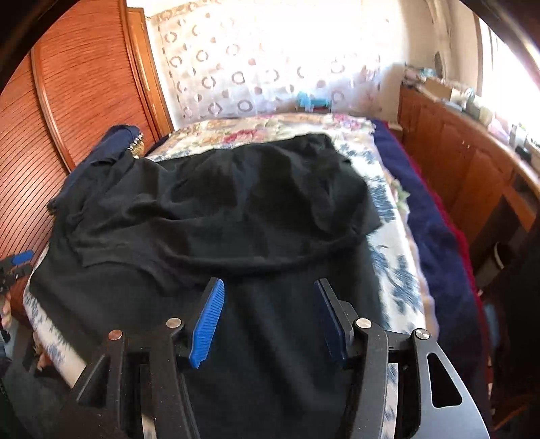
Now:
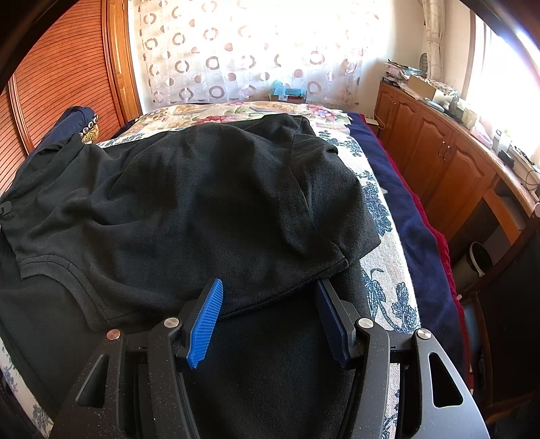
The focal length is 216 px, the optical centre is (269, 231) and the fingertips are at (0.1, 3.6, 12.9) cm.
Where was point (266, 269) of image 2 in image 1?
[303, 244]
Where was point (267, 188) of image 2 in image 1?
[302, 190]
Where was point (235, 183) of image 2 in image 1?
[277, 187]
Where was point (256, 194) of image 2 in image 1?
[294, 194]
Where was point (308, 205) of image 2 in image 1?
[330, 200]
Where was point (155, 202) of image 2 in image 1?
[217, 202]
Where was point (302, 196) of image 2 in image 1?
[325, 195]
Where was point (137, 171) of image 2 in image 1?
[201, 180]
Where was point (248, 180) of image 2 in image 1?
[287, 185]
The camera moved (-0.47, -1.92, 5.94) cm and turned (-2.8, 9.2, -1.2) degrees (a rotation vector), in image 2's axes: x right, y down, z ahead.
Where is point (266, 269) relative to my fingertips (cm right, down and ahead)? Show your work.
Same point in image 1: (303, 244)
Lens distortion: small
Without the rotation = (303, 244) rotated by (2.8, -9.2, 1.2) degrees = (268, 234)
Parallax in y = 234 - 269 = -35 px
Pixels from centre = 234 - 231 = 3 px
Depth = (focal length · move down - pixels from centre · move ahead) / parallax = (216 · (-1.92) - 3 · 5.94) / (-35) = (-414.72 - 17.82) / (-35) = -432.54 / (-35) = 12.4 cm
Right of the camera = (x - centre x) · depth / focal length = (266 - 269) · 12.4 / 216 = -0.2 cm
Down from the camera = (y - centre y) · depth / focal length = (269 - 231) · 12.4 / 216 = 2.2 cm
Offset = (right, down, depth) - fingertips = (-0.2, 2.2, 12.4) - (0.1, 3.6, 12.9) = (-0.3, -1.4, -0.5) cm
Is that point where the fingertips would close? maybe
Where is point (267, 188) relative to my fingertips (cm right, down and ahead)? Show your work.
Same point in image 1: (302, 190)
Lens distortion: small
Without the rotation = (302, 190) rotated by (2.8, -9.2, 1.2) degrees = (268, 180)
Parallax in y = 180 - 188 = -8 px, too small to triangulate
Estimated depth ≈ 14.3 cm
Right of the camera = (x - centre x) · depth / focal length = (267 - 269) · 14.3 / 216 = -0.1 cm
Down from the camera = (y - centre y) · depth / focal length = (188 - 231) · 14.3 / 216 = -2.8 cm
Offset = (right, down, depth) - fingertips = (-0.1, -2.8, 14.3) - (0.1, 3.6, 12.9) = (-0.2, -6.4, 1.4) cm
Is that point where the fingertips would close? no
